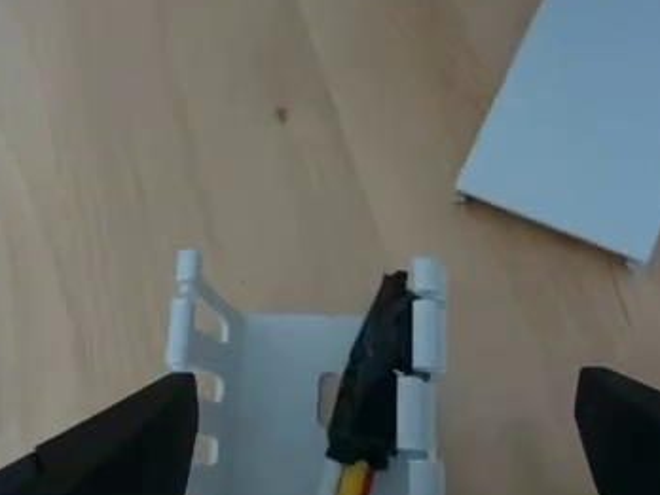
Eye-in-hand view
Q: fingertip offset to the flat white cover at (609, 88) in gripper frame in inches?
Right by 2.6in; up by 2.0in; forward by 3.0in
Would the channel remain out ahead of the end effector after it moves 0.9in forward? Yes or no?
Yes
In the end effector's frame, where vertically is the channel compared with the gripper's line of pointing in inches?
Down by 1.1in
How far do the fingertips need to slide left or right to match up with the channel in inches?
Left by 0.8in
